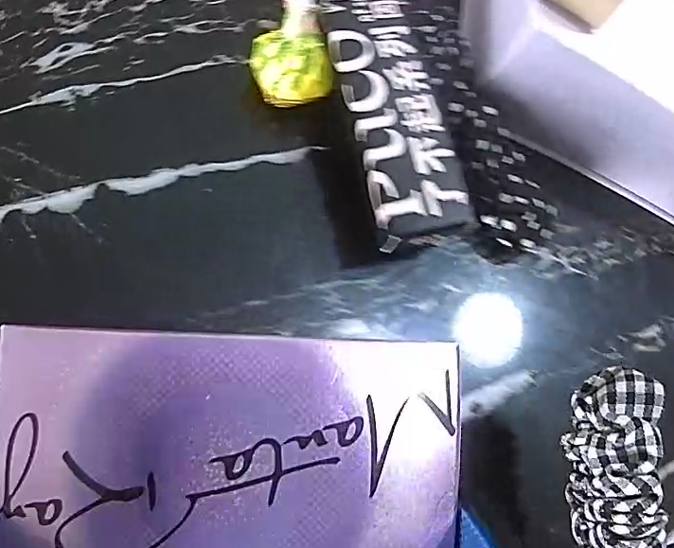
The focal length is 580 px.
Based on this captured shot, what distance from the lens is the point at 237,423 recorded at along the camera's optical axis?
100 mm

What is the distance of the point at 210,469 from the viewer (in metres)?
0.10

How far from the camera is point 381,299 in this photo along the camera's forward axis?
0.19m

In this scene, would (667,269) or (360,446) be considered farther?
(667,269)

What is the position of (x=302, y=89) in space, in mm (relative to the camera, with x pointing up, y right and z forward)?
(59, -9, 179)

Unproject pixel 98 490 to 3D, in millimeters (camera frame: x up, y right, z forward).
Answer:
(-39, -42, 92)

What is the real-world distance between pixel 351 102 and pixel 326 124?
30 mm

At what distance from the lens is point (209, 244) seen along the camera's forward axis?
0.18m

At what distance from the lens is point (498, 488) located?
0.18m

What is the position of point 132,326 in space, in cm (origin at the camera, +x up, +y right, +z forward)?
(-1.5, -6.0, 16.4)

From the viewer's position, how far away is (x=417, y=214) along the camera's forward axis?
0.541ft

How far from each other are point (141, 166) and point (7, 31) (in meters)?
0.08

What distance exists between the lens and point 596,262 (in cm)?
21.6

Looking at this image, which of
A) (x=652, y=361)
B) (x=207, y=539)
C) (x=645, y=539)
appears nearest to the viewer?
(x=207, y=539)

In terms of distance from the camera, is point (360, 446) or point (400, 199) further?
point (400, 199)

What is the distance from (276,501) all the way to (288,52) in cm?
13.4

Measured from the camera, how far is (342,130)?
0.20 meters

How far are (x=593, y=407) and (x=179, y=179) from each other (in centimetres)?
14.1

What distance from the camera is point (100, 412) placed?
9.6 cm

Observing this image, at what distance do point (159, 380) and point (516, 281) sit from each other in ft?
0.47

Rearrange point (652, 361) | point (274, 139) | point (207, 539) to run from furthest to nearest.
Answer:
point (652, 361) → point (274, 139) → point (207, 539)

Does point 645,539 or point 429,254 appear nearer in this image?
point 645,539

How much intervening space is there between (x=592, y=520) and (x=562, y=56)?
5.39 inches
